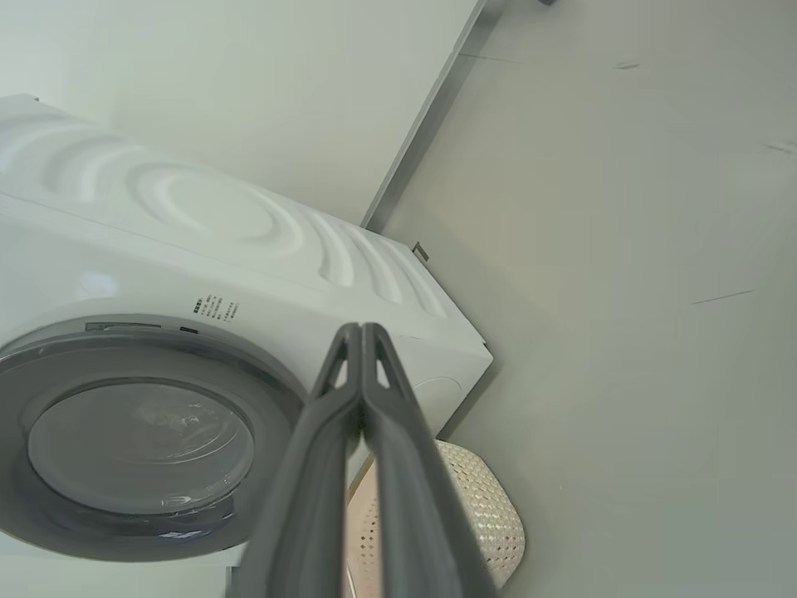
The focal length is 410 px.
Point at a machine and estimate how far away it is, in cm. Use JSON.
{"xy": [188, 208], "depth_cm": 55.3}
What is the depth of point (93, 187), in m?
0.473
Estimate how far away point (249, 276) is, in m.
0.481
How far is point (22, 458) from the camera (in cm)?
47.5
